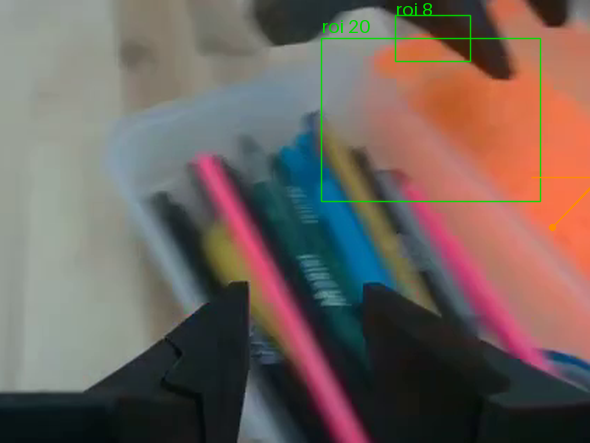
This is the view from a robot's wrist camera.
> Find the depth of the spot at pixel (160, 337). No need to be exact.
About 16 cm.
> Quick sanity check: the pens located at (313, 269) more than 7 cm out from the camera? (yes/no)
Yes.
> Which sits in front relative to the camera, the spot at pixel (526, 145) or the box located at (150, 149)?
The box located at (150, 149).
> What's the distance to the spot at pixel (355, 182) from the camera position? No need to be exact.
About 20 cm.
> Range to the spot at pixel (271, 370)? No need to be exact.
About 16 cm.
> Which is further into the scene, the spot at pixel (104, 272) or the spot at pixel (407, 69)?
The spot at pixel (407, 69).
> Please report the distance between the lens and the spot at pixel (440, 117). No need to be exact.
About 27 cm.
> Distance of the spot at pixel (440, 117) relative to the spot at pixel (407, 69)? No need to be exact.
About 4 cm.
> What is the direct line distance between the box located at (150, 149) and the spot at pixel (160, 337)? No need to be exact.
About 9 cm.
